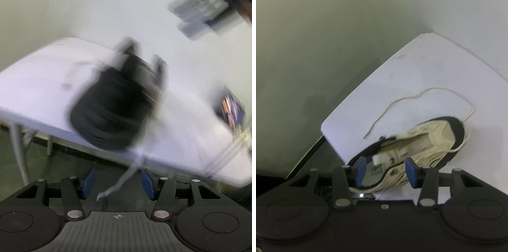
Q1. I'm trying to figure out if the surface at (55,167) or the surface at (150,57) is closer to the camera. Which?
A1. The surface at (150,57).

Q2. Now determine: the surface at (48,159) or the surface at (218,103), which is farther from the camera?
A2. The surface at (48,159).

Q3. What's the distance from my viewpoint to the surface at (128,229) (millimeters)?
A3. 47 mm.

